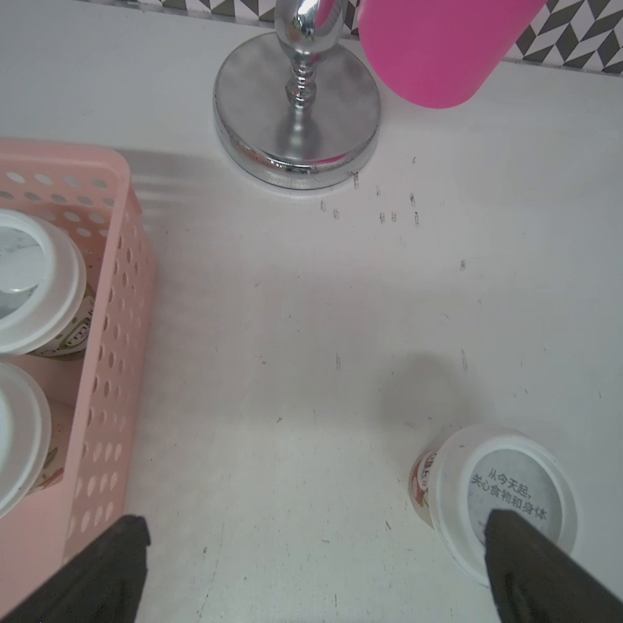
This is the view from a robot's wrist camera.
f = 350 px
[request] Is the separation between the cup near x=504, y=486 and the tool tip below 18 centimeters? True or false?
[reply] True
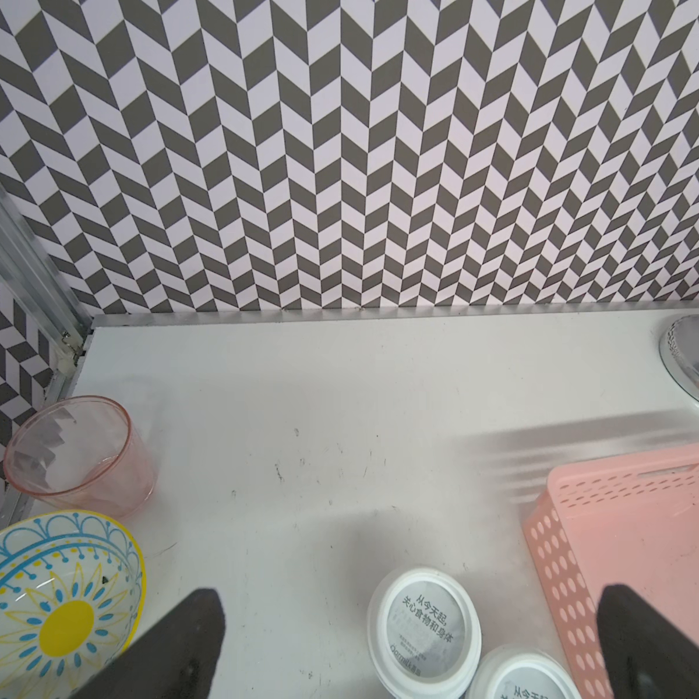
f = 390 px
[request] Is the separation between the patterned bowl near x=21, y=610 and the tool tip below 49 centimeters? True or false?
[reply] True
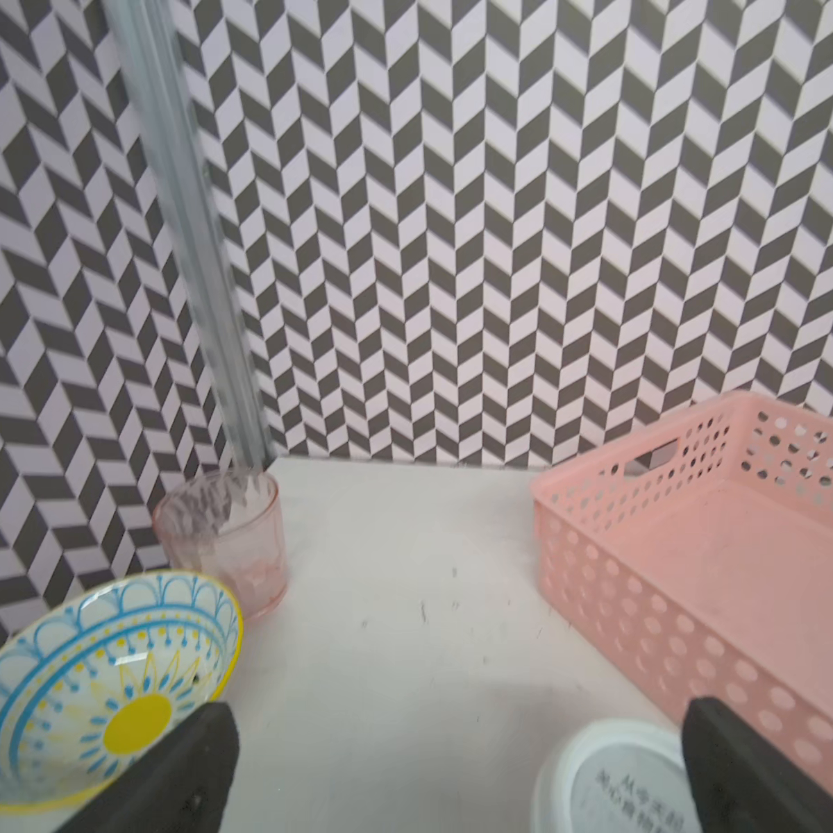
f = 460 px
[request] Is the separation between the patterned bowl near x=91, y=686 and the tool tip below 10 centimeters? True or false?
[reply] False
